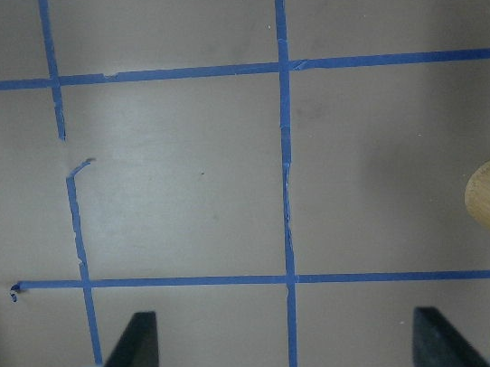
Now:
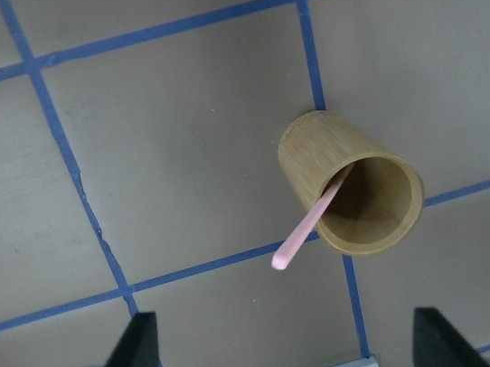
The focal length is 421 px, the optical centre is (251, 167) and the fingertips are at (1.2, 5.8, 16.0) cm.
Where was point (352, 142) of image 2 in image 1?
out of view
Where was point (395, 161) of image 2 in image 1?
out of view
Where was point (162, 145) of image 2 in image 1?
[366, 155]
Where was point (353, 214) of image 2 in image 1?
out of view
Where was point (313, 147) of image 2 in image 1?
out of view
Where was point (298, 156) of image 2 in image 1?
out of view
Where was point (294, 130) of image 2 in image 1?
out of view
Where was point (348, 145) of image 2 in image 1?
out of view
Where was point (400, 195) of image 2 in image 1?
out of view
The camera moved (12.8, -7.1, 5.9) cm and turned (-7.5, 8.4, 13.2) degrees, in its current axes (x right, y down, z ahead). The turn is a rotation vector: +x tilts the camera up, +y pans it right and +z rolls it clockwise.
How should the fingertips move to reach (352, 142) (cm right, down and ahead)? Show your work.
Same point in image 1: out of view, so can't triangulate
Estimated depth ≈ 30.6 cm
Right of the camera = (x − centre x) × depth / focal length = (352 − 251) × 30.6 / 421 = 7.3 cm
Down from the camera = (y − centre y) × depth / focal length = (142 − 167) × 30.6 / 421 = -1.8 cm
Offset = (right, down, depth) − fingertips = (7.3, -1.8, 30.6) − (1.2, 5.8, 16.0) = (6.1, -7.6, 14.6) cm
Between the fingers? no
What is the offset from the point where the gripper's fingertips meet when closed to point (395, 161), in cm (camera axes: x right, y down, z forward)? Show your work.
Same point in image 1: out of view, so can't triangulate
Estimated depth ≈ 29.2 cm
Right of the camera = (x − centre x) × depth / focal length = (395 − 251) × 29.2 / 421 = 10.0 cm
Down from the camera = (y − centre y) × depth / focal length = (161 − 167) × 29.2 / 421 = -0.4 cm
Offset = (right, down, depth) − fingertips = (10.0, -0.4, 29.2) − (1.2, 5.8, 16.0) = (8.8, -6.2, 13.2) cm
Between the fingers? no
